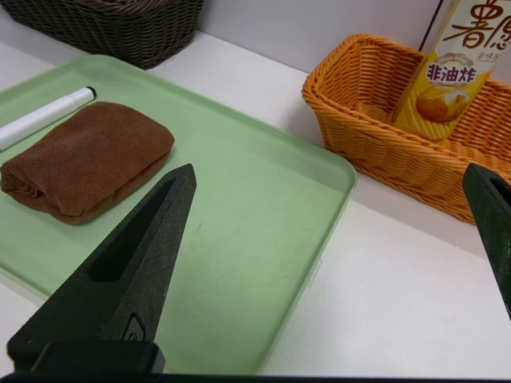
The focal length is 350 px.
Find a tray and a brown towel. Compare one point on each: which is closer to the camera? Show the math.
Tray: at (276, 184), depth ~ 36.5 cm
Brown towel: at (98, 156), depth ~ 28.4 cm
Compare the depths: 28.4 < 36.5
Closer to the camera: brown towel
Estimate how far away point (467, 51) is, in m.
0.300
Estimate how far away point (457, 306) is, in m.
0.306
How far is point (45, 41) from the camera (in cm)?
47.8
